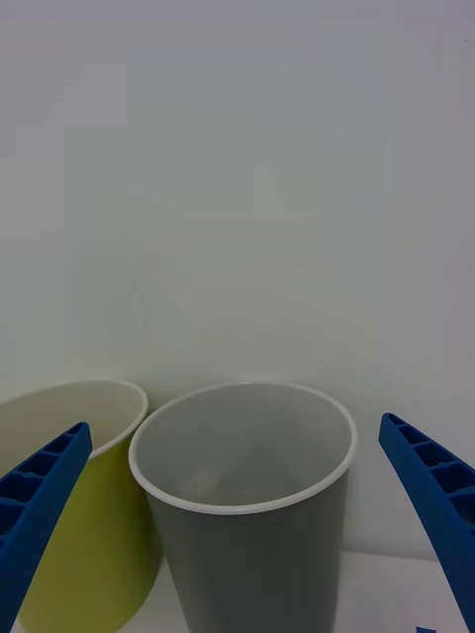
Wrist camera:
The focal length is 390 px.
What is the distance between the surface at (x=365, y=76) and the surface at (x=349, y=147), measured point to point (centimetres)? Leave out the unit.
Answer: 5.9
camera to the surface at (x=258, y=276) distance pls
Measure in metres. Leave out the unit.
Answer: 0.418
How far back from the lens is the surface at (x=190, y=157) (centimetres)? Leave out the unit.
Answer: 40.0
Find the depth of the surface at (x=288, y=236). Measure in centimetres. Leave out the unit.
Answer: 39.6
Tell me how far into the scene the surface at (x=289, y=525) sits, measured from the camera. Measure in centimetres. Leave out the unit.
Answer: 28.2
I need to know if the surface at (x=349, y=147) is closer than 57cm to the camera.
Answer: Yes.
